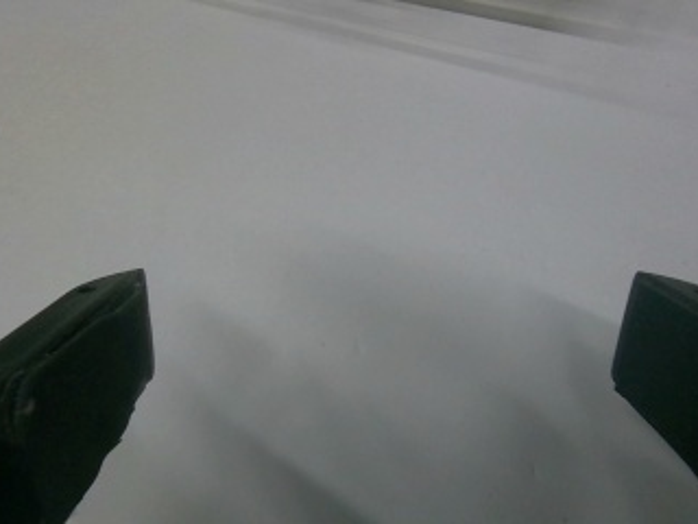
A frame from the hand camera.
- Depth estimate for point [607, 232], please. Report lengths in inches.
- That's 5.6 in.
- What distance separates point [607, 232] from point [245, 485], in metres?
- It's about 0.123 m.
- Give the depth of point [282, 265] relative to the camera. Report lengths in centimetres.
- Maybe 14.7 cm.
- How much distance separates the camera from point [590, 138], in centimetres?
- It's 16.7 cm away.
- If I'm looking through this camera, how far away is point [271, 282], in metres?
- I'd estimate 0.143 m.
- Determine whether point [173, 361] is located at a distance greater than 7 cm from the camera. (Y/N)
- Y
